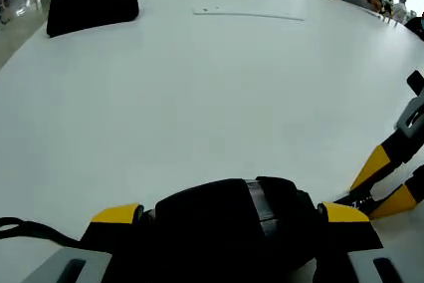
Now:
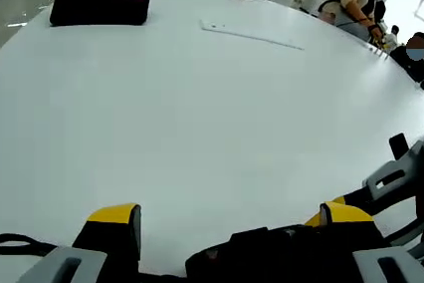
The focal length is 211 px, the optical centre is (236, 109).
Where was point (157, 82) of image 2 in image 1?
[147, 64]
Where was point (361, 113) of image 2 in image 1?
[371, 73]
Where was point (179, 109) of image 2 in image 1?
[168, 84]
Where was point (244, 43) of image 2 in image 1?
[238, 20]
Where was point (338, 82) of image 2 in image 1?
[343, 46]
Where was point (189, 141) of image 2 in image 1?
[176, 112]
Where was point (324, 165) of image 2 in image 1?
[331, 125]
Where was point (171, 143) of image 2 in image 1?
[158, 116]
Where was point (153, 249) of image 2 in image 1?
hidden
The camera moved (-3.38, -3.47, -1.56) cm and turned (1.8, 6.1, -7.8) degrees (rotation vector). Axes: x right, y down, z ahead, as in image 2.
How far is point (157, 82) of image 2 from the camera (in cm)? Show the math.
Same point in image 1: (147, 64)
Lens distortion: too large to triangulate
Depth ≈ 27.2 cm
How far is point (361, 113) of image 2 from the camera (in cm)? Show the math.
Same point in image 1: (371, 73)
Lens distortion: too large to triangulate
Depth ≈ 40.6 cm
